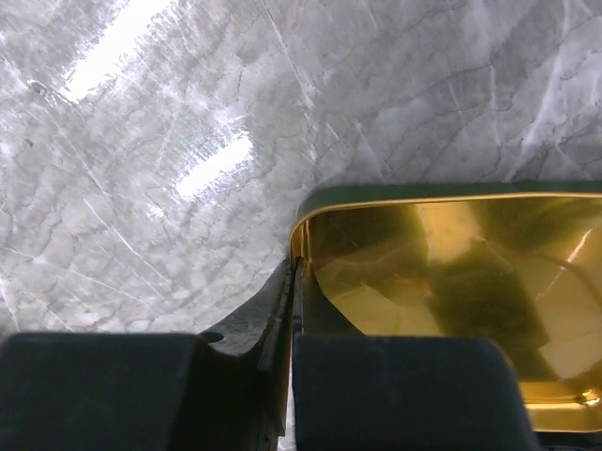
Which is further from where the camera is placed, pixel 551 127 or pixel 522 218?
pixel 522 218

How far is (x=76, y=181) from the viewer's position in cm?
12.8

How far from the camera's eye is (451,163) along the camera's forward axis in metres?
0.116

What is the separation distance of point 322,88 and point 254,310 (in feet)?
0.205

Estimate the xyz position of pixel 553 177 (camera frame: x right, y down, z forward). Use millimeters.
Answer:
(79, -15, 117)

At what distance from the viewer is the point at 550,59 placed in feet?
0.308

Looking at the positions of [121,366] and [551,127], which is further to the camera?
[551,127]

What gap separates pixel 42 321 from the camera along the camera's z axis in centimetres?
19.0

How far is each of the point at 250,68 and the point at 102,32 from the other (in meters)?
0.039

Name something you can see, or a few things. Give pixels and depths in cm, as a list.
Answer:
- gold lid (442, 272): 15.1 cm

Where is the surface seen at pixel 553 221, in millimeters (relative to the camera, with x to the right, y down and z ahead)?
(87, -1, 130)

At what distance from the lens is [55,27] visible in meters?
0.095

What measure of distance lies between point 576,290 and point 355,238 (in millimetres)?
98

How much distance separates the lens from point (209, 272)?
0.515 feet

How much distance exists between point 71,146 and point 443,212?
0.127 m

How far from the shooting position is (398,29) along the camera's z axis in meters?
0.091

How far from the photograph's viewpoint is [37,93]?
10.7 centimetres

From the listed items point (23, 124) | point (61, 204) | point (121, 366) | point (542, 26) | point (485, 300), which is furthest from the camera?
point (485, 300)
